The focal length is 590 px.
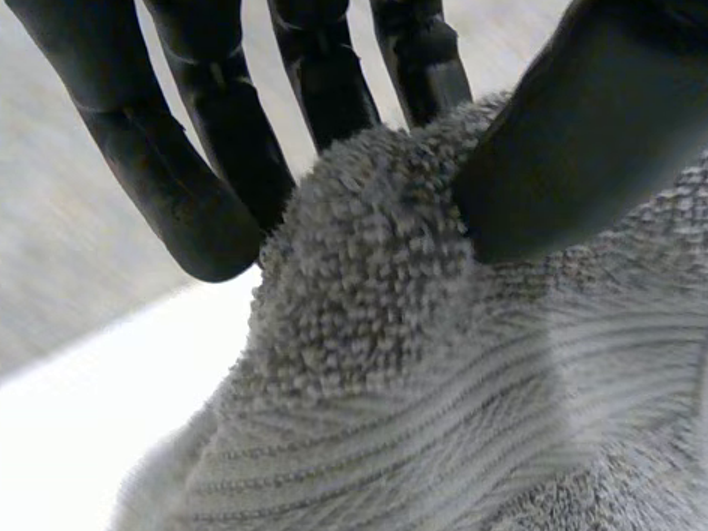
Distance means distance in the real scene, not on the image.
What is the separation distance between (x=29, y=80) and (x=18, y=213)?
11.4cm

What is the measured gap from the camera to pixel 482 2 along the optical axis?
2.420ft

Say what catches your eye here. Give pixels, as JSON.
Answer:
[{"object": "towel", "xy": [477, 486]}]

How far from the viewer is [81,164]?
54.8 centimetres

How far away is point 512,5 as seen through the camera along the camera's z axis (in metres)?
0.76

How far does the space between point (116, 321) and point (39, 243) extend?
100 mm

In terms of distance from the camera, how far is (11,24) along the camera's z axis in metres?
0.50

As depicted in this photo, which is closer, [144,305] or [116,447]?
[116,447]

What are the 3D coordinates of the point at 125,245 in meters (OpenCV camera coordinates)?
(-0.220, -0.019, 0.581)

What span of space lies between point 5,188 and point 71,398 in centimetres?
19.5

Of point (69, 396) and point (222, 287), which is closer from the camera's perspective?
point (69, 396)

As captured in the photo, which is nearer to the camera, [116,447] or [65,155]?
[116,447]

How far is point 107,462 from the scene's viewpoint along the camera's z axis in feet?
1.20

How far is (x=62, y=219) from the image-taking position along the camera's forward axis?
1.804 ft

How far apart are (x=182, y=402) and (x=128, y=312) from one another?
222 millimetres

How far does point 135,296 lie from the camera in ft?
1.95

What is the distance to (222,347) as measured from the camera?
46.5 centimetres

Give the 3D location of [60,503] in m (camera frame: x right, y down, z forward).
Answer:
(-0.169, 0.137, 0.343)
